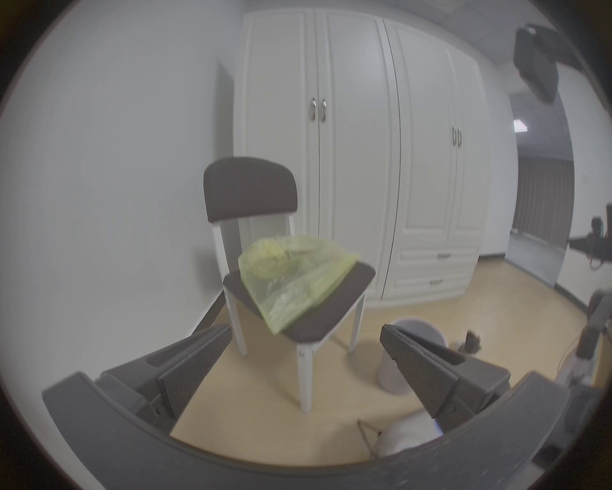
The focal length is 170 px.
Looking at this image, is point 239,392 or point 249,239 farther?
point 249,239

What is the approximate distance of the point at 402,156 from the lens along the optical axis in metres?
0.671

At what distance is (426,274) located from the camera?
0.884m

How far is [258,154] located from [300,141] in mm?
196

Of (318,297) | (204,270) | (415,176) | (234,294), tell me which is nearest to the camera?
(318,297)

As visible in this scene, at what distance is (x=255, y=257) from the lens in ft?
1.569

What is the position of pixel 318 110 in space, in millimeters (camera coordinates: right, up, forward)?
(56, 598, 607)

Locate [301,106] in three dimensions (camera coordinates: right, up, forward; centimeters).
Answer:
(-2.1, 61.9, 60.2)

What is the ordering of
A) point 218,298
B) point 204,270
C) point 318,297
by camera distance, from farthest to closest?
point 218,298
point 204,270
point 318,297

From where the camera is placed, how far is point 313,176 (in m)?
0.711

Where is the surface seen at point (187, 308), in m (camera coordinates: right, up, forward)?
(-0.536, -0.286, 0.620)

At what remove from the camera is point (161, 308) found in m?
0.473

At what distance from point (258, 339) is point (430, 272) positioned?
1.069 metres

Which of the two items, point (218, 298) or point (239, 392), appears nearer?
point (239, 392)

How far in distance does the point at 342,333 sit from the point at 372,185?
75.1 centimetres

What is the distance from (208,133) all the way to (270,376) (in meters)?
1.272

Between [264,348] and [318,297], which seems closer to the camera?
[318,297]

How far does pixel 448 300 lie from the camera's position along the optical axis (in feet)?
3.087

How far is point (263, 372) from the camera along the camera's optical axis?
56.8 centimetres

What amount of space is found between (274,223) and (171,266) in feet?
1.623

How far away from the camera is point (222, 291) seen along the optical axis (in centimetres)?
98.1

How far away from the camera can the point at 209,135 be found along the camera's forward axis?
775 mm

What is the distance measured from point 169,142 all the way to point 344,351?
47.14 inches
